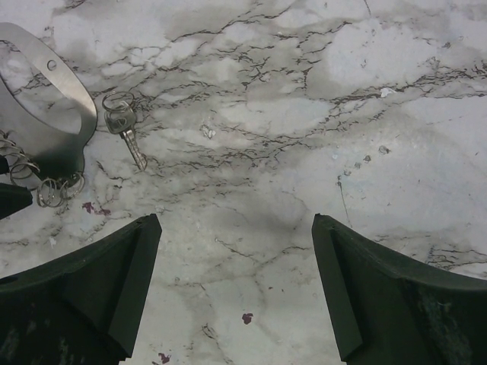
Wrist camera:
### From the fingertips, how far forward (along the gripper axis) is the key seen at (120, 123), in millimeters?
99mm

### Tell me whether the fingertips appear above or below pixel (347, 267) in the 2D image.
Above

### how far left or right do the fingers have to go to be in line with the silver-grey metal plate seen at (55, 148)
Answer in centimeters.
Left: 14.7cm

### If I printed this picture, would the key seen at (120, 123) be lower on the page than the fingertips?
No

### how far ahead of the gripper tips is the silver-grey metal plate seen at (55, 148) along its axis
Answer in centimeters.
9.5cm

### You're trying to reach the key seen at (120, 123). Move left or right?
Left

